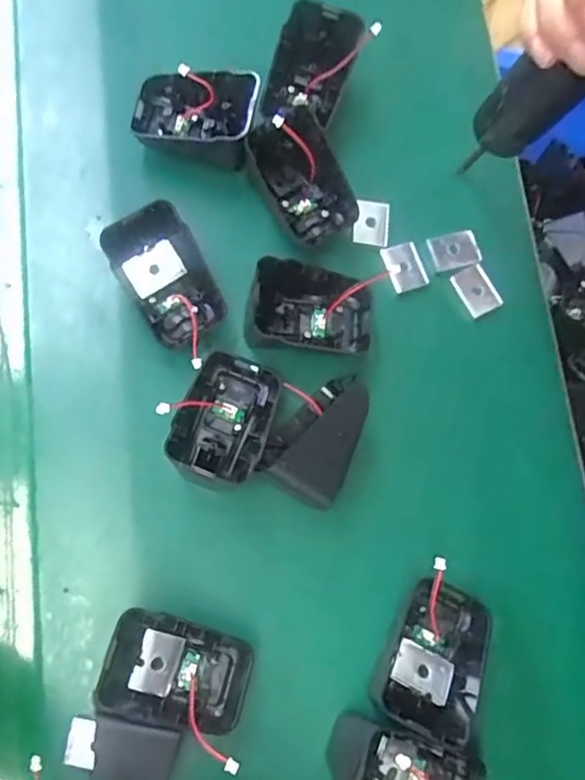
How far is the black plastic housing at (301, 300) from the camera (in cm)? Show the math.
Opposite edges: (246, 306), (372, 306)
Physical size ~ 6.8 cm
Apparent size = 372 - 246 = 126 px
Focal length ~ 610 px
Depth = focal length * physical size / apparent size = 610 * 6.8 / 126 = 32.9 cm
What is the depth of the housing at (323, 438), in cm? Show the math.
Opposite edges: (351, 376), (304, 502)
Physical size ~ 6.8 cm
Apparent size = sqrt((351 - 304)**2 + (502 - 376)**2) = 134 px
Depth = focal length * physical size / apparent size = 610 * 6.8 / 134 = 31.0 cm
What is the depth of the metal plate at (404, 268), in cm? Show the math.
Opposite edges: (395, 245), (413, 291)
Physical size ~ 2.8 cm
Apparent size = sqrt((413 - 395)**2 + (291 - 245)**2) = 49 px
Depth = focal length * physical size / apparent size = 610 * 2.8 / 49 = 34.9 cm
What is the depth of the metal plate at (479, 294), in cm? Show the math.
Opposite edges: (462, 268), (490, 313)
Physical size ~ 3.0 cm
Apparent size = sqrt((490 - 462)**2 + (313 - 268)**2) = 53 px
Depth = focal length * physical size / apparent size = 610 * 3.0 / 53 = 34.5 cm
